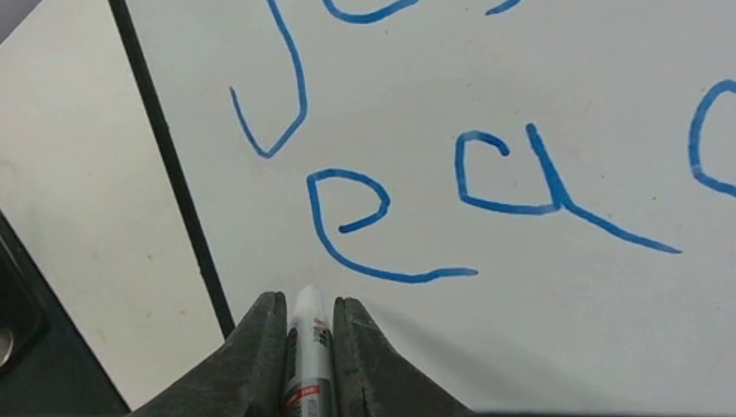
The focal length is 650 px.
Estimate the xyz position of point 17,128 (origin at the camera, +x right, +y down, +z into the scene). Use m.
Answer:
(-0.291, -0.067, 0.522)

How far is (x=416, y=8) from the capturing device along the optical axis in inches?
7.12

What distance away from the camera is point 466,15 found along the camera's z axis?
0.584 feet

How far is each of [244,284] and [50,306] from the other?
0.251 meters

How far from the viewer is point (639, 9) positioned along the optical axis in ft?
0.547

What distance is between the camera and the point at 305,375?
0.355ft

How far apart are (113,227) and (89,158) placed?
75 millimetres

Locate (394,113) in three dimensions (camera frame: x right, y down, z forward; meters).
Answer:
(0.007, -0.027, 0.190)

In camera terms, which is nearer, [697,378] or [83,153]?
[697,378]

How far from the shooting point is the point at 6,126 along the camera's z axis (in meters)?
0.530

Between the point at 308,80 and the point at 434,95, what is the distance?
0.038 meters

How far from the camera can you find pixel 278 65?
0.196 meters

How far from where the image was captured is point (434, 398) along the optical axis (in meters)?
0.087

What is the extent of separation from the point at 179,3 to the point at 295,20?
0.126ft

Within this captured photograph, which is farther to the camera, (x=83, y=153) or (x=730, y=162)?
(x=83, y=153)

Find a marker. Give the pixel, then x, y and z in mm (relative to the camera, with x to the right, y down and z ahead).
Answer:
[307, 383], at (-10, 29, 106)

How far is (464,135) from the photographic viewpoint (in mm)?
186

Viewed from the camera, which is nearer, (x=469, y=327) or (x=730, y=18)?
(x=730, y=18)
